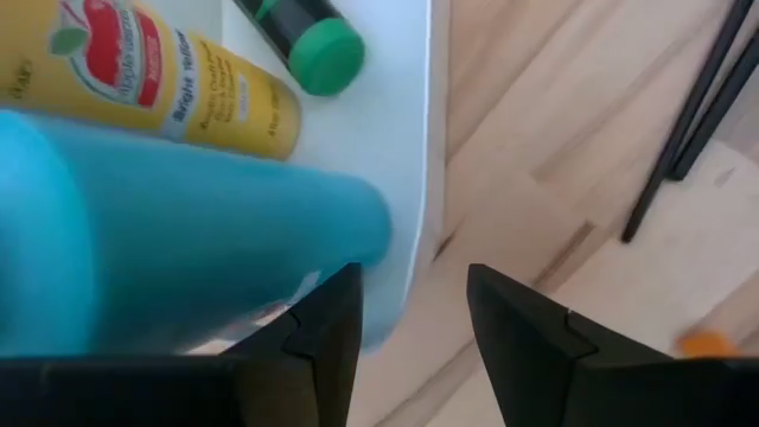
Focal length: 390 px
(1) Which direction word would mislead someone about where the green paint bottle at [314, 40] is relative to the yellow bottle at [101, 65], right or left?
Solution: Left.
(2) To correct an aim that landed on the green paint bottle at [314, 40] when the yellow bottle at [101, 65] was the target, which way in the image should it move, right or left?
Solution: Left.
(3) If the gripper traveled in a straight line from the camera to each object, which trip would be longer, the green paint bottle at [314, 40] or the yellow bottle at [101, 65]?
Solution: The green paint bottle.
